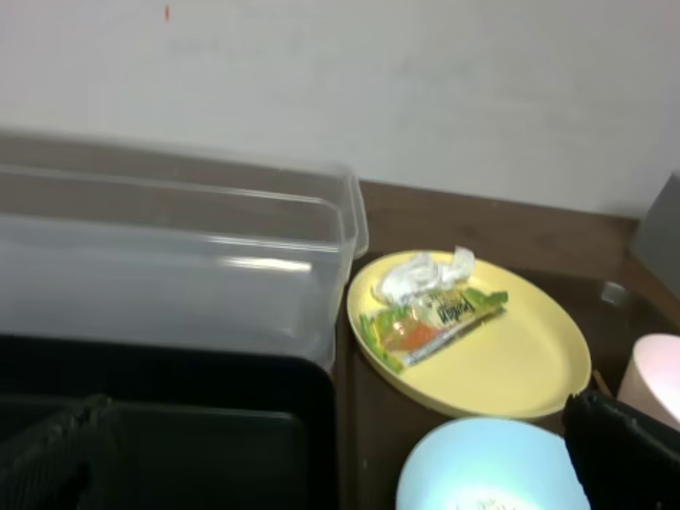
[INFO] the round yellow plate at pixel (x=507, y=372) horizontal side vs hand: right
[INFO] the round yellow plate depth: 34.3 cm
[INFO] the light blue bowl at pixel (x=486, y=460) L/R of the jaws: right
[INFO] the light blue bowl forward offset from the jaw tips along the approach axis: 10.7 cm
